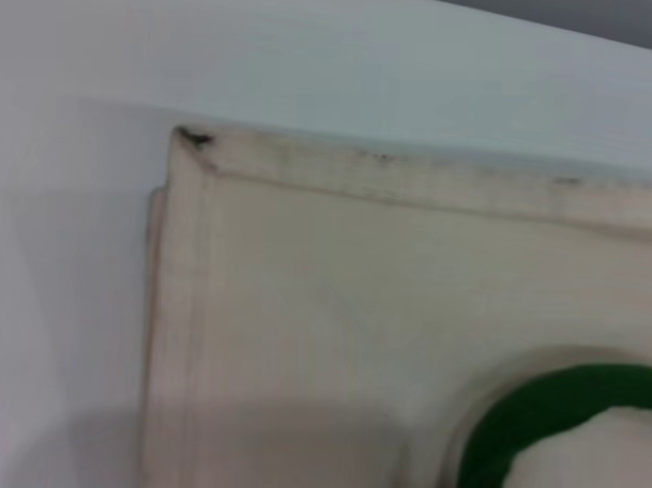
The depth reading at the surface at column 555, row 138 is 31.5 centimeters.
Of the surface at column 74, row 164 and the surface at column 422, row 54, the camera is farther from the surface at column 422, row 54.
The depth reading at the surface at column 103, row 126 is 24.9 centimeters.
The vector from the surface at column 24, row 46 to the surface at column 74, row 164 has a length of 4.9 centimeters.
